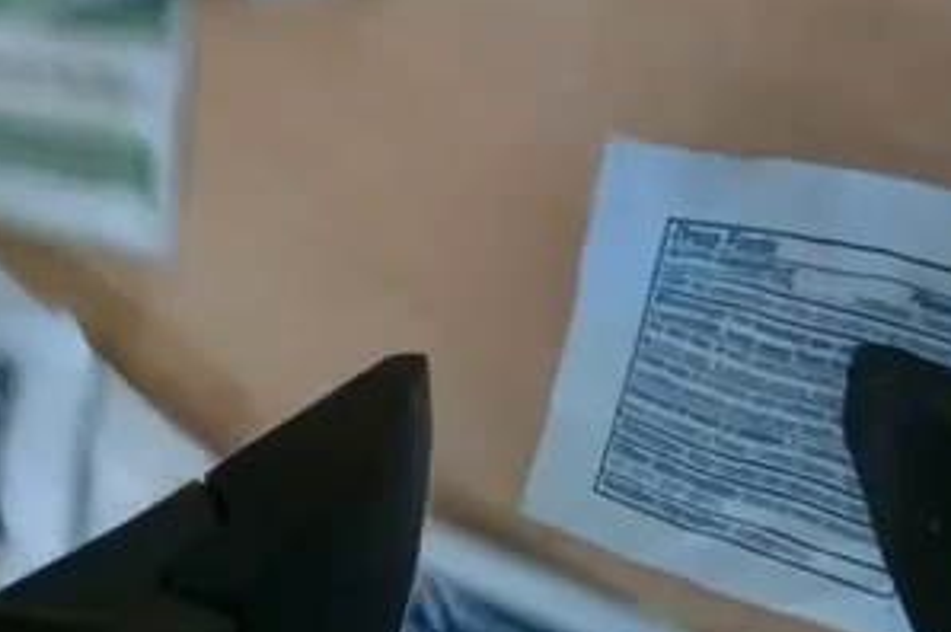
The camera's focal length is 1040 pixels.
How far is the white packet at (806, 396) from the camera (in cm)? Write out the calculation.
Physical span ≈ 4.8 cm
Edge pixels: (755, 603), (862, 173)
Span in pixels = √((862 - 755)² + (603 - 173)²) = 443 px
Depth = focal length × physical span / span in pixels = 1040 × 4.8 / 443 = 11.3 cm
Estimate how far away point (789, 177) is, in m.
0.104
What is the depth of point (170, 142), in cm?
12.7
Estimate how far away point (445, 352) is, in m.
0.120
